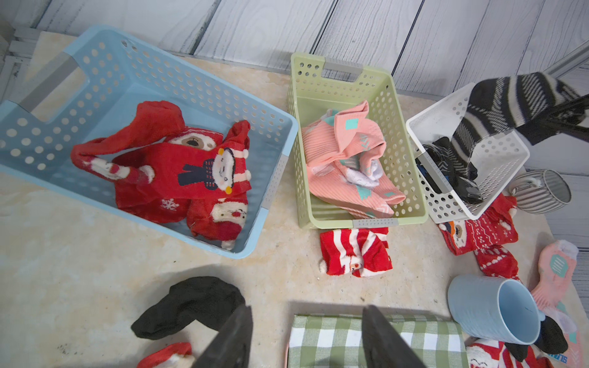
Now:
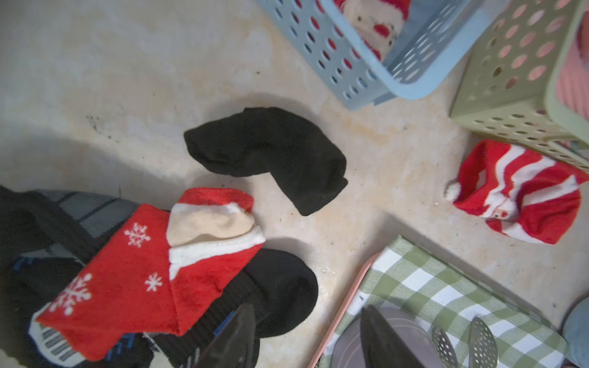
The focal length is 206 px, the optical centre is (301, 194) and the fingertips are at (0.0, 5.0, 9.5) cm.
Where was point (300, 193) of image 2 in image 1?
[219, 323]
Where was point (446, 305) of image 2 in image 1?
[359, 345]
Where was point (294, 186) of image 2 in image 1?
[213, 320]
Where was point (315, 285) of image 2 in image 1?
out of view
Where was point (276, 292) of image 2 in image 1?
out of view
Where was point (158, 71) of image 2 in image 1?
[108, 292]
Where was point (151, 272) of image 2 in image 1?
out of view
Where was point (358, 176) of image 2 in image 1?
[259, 288]
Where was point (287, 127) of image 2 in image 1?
[199, 286]
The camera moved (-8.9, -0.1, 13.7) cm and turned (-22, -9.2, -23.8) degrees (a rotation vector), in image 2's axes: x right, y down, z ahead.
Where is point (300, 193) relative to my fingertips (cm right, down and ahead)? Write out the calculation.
Match in image 1: (219, 323)
Lens distortion: small
Corrected for the turn = (219, 323) rotated by (22, 9.2, 23.8) degrees = (239, 199)
Shift in x = 239 - 300 = -61 px
Pixels from centre = 239 - 301 = -62 px
Depth = (focal length * move right - pixels from centre * move ahead) / shift = (206 * (-8.9) - (-62) * 13.7) / (-61) = (-1833.4 - (-849.4)) / (-61) = -984 / (-61) = 16.1 cm
Right of the camera = (x - centre x) * depth / focal length = (300 - 301) * 16.1 / 206 = -0.1 cm
Down from the camera = (y - centre y) * depth / focal length = (193 - 194) * 16.1 / 206 = -0.1 cm
Offset = (right, down, depth) - fingertips = (-0.1, -0.1, 16.1) - (0.0, 5.0, 9.5) = (-0.1, -5.1, 6.6) cm
Between the fingers? no
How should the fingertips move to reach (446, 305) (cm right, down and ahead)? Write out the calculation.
Match in image 1: (359, 345)
Lens distortion: small
Corrected for the turn = (359, 345) rotated by (22, 9.2, 23.8) degrees = (339, 265)
Shift in x = 339 - 446 = -107 px
Pixels from centre = 339 - 301 = 38 px
Depth = (focal length * move right - pixels from centre * move ahead) / shift = (206 * (-8.9) - 38 * 13.7) / (-107) = (-1833.4 - 520.6) / (-107) = -2354 / (-107) = 22.0 cm
Right of the camera: about 15.5 cm
Down from the camera: about 11.1 cm
Offset = (right, down, depth) - fingertips = (15.5, 11.1, 22.0) - (0.0, 5.0, 9.5) = (15.5, 6.1, 12.5) cm
Between the fingers? no
